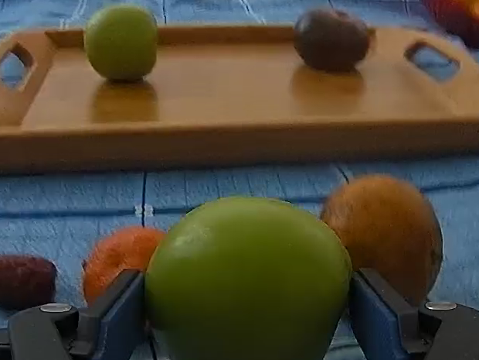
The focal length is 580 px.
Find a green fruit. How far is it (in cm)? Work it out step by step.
Pixel: (121, 43)
Endpoints: (121, 4), (121, 83)
Span in pixels = 83 − 4 = 79 px
Physical span ≈ 5.7 cm
Depth = focal length × physical span ÷ span in pixels = 580 × 5.7 ÷ 79 = 41.8 cm
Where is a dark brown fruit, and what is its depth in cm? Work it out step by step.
Pixel: (332, 39)
Endpoints: (292, 31), (369, 51)
Span in pixels = √((369 − 292)² + (51 − 31)²) = 80 px
Physical span ≈ 6.3 cm
Depth = focal length × physical span ÷ span in pixels = 580 × 6.3 ÷ 80 = 45.7 cm
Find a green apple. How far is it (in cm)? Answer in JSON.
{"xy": [247, 306], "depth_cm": 12.5}
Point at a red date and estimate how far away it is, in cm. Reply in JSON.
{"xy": [19, 279], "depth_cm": 19.3}
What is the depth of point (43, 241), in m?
0.240
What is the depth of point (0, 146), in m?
0.286
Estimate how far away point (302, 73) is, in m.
0.458
